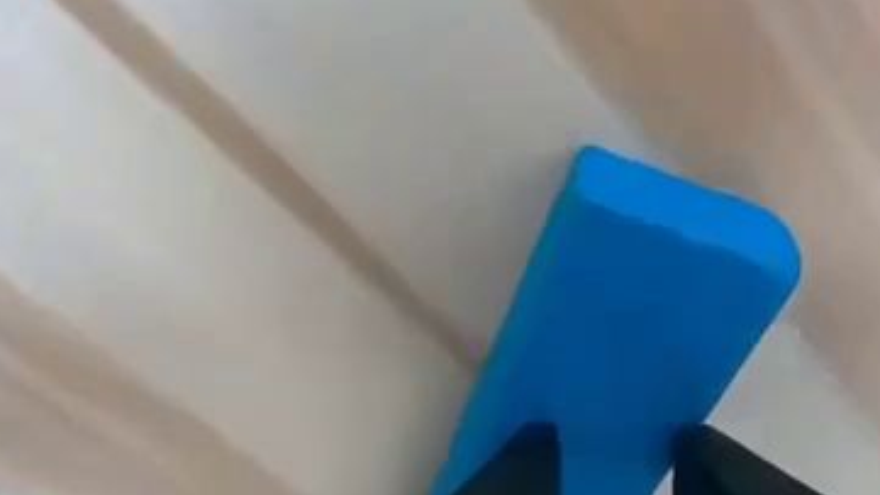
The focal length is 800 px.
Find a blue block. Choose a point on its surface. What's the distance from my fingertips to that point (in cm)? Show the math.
Where the fingertips would meet: at (611, 453), depth ≈ 10.9 cm
Blue block: at (664, 267), depth ≈ 8.6 cm
Ahead = object depth - fingertip depth = 8.6 - 10.9 = -2.3 cm
Right of the fingertips ≈ 0.4 cm
Down from the fingertips ≈ -2.4 cm
Straight-line distance = √(ahead² + right² + down²) = √((-2.3)² + 0.4² + (-2.4)²) = 3.3 cm
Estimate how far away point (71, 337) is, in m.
0.116
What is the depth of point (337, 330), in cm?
11.2
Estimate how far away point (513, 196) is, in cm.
9.8
